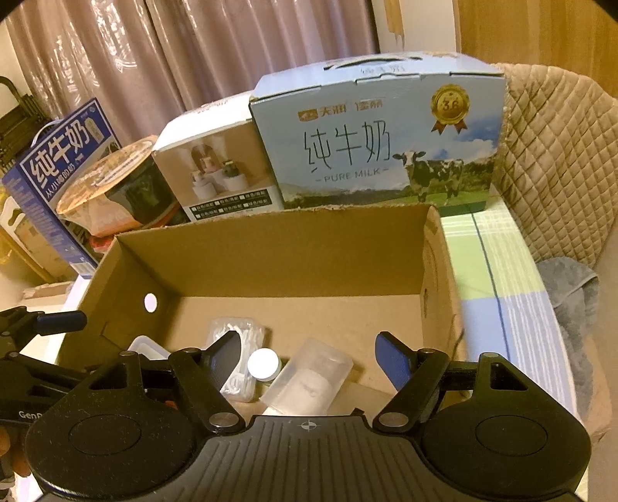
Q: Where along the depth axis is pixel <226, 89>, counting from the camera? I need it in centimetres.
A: 105.8 centimetres.
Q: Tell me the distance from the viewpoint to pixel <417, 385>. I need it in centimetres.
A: 7.1 centimetres.
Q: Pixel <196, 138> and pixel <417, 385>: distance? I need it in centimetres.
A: 30.2 centimetres.
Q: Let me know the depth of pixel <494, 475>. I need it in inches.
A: 1.4 inches.
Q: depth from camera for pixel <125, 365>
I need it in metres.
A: 0.072 metres.
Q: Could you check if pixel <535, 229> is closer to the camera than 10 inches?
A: No.
